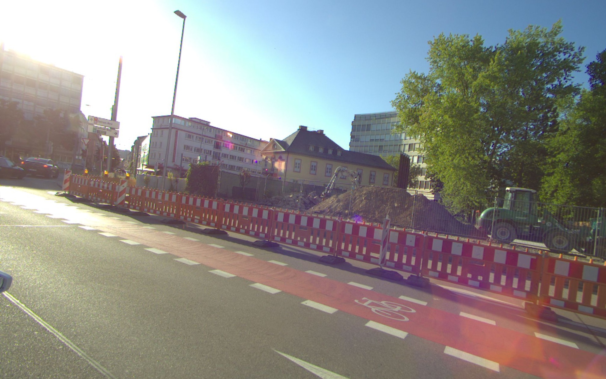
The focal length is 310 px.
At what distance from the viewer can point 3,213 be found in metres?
8.66

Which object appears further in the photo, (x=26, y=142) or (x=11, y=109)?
(x=26, y=142)

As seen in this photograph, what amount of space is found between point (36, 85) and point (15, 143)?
11555 millimetres

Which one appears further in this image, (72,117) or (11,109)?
(72,117)

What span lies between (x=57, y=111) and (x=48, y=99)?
529 centimetres

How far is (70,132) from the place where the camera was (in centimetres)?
5925

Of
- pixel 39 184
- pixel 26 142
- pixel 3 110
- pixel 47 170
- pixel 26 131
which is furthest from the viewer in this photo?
pixel 26 142

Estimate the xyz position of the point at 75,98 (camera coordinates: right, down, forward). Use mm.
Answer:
(-48043, -20110, 65336)

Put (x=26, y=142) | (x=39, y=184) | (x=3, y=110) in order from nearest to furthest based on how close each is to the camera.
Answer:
1. (x=39, y=184)
2. (x=3, y=110)
3. (x=26, y=142)

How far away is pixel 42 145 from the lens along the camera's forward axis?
58054mm

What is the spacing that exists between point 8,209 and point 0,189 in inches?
305

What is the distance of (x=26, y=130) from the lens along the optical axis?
181 feet

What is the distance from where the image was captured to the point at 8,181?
2058cm

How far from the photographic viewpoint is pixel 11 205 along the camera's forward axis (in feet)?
34.0

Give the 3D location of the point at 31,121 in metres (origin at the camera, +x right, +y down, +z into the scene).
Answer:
(-48.11, -12.91, 54.85)

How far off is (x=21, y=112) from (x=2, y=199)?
5910 cm

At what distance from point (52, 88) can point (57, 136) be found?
12465 millimetres

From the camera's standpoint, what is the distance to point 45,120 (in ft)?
204

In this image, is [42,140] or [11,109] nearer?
[11,109]

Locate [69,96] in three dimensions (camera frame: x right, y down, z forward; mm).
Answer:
(-48818, -20200, 64681)

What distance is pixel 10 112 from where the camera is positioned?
55186 millimetres

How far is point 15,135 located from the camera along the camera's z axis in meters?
55.9

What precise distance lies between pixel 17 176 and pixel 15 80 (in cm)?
5204
